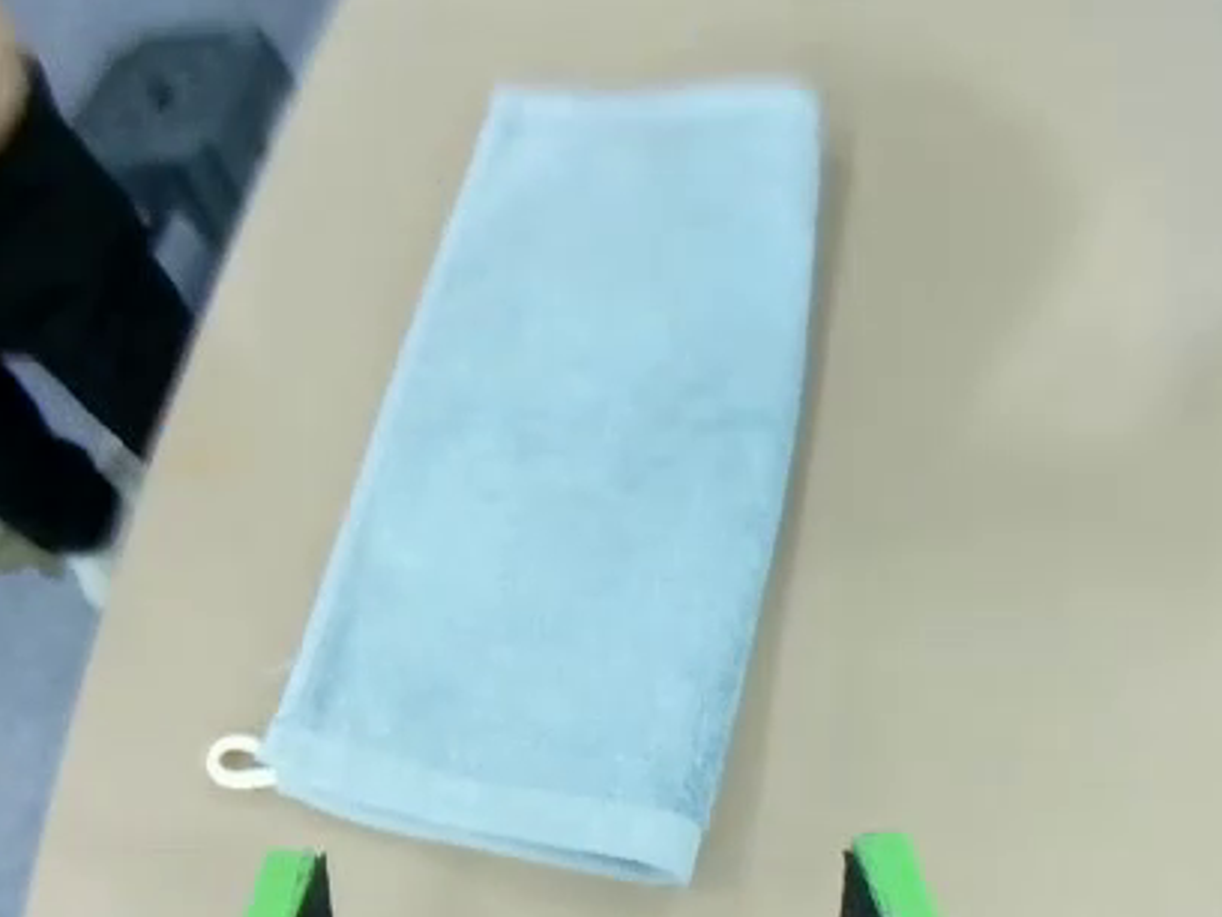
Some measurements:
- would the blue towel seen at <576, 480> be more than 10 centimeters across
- yes
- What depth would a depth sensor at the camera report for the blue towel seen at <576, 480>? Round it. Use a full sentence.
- The distance from the camera to the blue towel seen at <576, 480> is 43 centimeters.
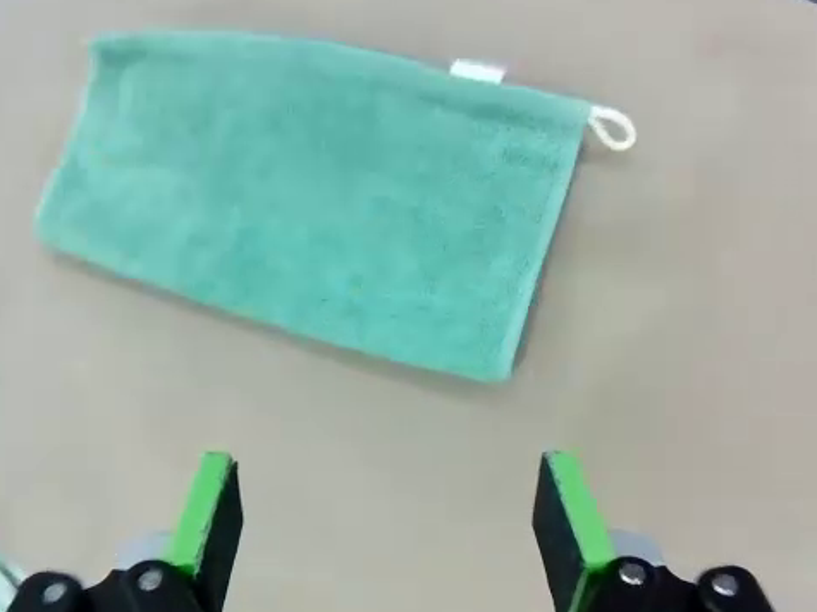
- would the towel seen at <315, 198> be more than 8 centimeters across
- yes
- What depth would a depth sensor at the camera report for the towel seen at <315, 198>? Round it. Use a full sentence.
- The distance from the camera to the towel seen at <315, 198> is 37 centimeters.
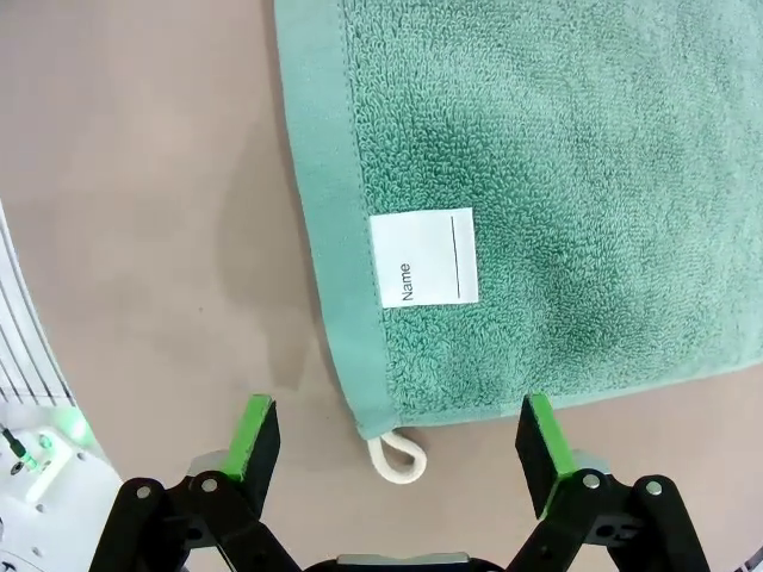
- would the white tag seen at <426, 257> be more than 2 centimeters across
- yes
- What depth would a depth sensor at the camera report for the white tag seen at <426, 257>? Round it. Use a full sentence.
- The distance from the camera to the white tag seen at <426, 257> is 13 centimeters.
